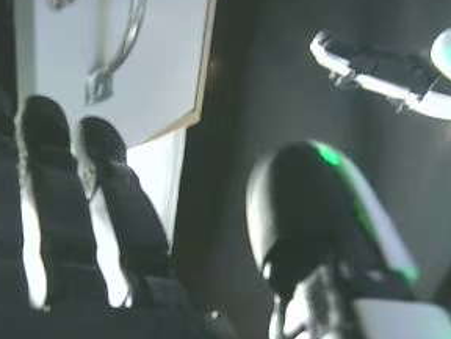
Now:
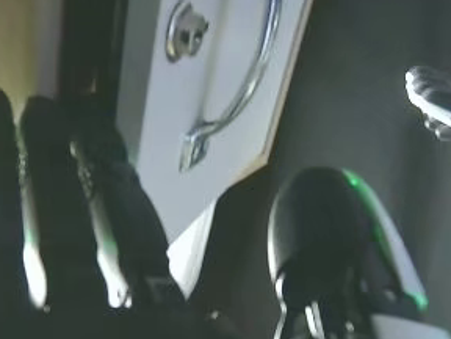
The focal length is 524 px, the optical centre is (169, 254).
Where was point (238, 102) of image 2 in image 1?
[124, 45]
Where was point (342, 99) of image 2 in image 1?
[290, 73]
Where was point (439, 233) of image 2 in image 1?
[390, 190]
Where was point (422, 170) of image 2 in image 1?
[369, 132]
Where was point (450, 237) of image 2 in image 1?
[401, 194]
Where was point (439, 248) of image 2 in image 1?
[392, 205]
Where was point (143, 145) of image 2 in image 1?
[42, 74]
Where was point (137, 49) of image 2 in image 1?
out of view
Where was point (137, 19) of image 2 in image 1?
out of view
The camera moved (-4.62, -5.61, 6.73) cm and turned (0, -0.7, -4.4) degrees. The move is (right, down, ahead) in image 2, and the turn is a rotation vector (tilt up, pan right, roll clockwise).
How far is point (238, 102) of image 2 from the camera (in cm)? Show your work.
In image 1: (124, 45)
Lens distortion: small
Corrected for the turn = (124, 45) rotated by (0, 0.7, 4.4) degrees = (147, 43)
Parallax in x = 147 − 238 = -91 px
Pixels from centre = 147 − 169 = -22 px
Depth = (focal length × move right − pixels from centre × move ahead) / parallax = (524 × (-4.62) − (-22) × 6.73) / (-91) = (-2420.88 − (-148.06)) / (-91) = -2272.82 / (-91) = 25.0 cm
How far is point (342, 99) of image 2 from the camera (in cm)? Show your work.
In image 1: (290, 73)
Lens distortion: small
Corrected for the turn = (290, 73) rotated by (0, 0.7, 4.4) degrees = (310, 83)
Parallax in x = 310 − 342 = -32 px
Pixels from centre = 310 − 169 = 141 px
Depth = (focal length × move right − pixels from centre × move ahead) / parallax = (524 × (-4.62) − 141 × 6.73) / (-32) = (-2420.88 − 948.93) / (-32) = -3369.81 / (-32) = 105.3 cm
